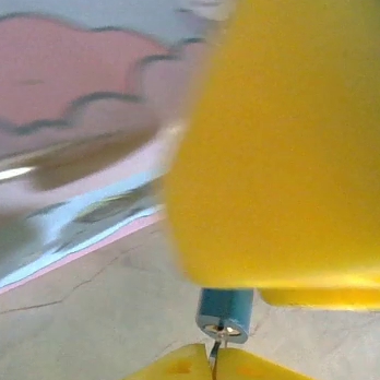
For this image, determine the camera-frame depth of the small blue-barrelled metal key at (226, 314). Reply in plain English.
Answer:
I'd estimate 85 mm.
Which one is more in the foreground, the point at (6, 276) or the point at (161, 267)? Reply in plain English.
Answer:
The point at (6, 276) is the nearer one.
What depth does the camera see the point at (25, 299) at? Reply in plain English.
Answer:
About 110 mm from the camera.
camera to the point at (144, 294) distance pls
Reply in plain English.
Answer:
Looks like 128 mm.
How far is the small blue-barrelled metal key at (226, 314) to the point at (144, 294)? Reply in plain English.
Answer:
About 48 mm apart.
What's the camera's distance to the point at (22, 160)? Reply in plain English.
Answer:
Around 119 mm.
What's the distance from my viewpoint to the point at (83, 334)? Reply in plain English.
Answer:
Looks like 113 mm.
